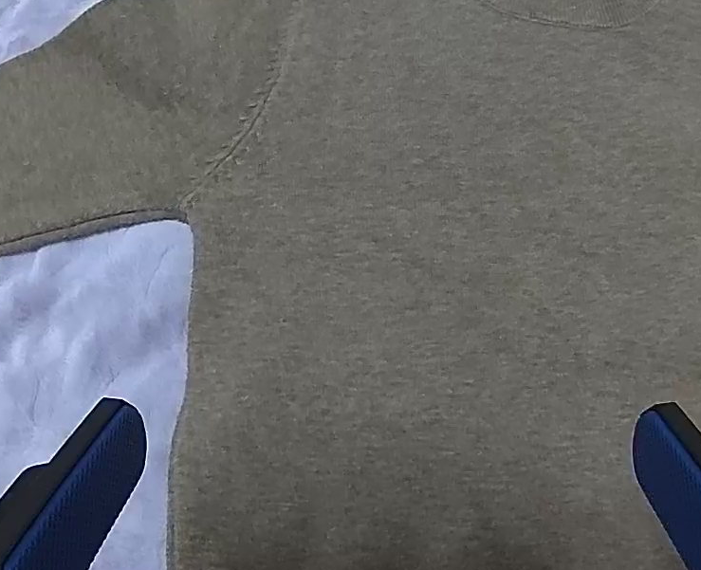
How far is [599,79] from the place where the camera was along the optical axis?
0.302m

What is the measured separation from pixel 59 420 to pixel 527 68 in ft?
1.073

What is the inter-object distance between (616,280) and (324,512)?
0.603 ft

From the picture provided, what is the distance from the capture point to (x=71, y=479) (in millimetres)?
87

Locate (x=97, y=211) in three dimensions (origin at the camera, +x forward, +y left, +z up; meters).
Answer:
(0.310, 0.145, 0.040)

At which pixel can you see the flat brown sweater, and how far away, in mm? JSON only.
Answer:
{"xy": [524, 252], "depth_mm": 284}

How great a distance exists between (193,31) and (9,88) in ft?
0.446

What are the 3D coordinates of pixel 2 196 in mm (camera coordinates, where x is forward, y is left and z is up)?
(316, 218, 50)

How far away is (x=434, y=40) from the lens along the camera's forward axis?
313 mm

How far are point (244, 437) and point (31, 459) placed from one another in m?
0.128

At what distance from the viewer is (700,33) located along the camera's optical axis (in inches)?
11.88

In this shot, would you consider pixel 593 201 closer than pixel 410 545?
No

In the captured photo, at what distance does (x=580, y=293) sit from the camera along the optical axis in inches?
10.87

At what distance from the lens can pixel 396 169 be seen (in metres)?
0.299

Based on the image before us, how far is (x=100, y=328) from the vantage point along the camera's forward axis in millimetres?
297

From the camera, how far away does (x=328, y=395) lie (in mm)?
277

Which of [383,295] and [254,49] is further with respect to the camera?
[254,49]

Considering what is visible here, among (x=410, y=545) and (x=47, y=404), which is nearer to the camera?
(x=410, y=545)
